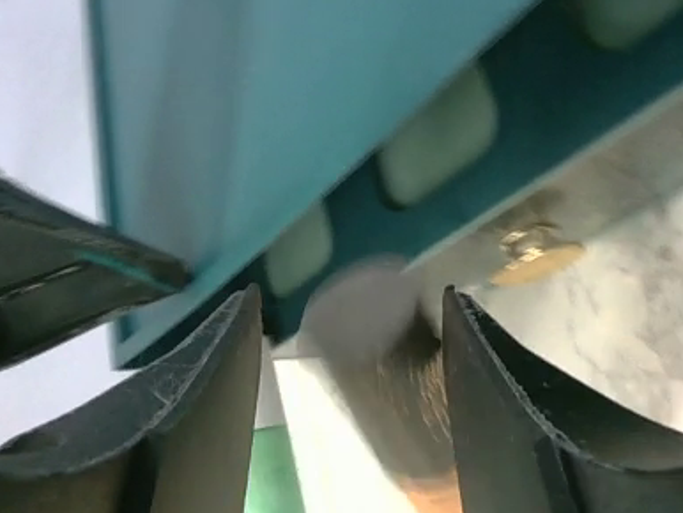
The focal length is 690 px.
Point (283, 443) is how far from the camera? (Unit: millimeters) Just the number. 331
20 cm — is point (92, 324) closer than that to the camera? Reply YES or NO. NO
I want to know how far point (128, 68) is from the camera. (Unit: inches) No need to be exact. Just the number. 14
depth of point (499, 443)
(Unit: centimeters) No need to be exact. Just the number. 9
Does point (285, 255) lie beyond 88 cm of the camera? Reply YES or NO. NO
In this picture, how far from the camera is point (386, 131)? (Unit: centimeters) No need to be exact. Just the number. 18
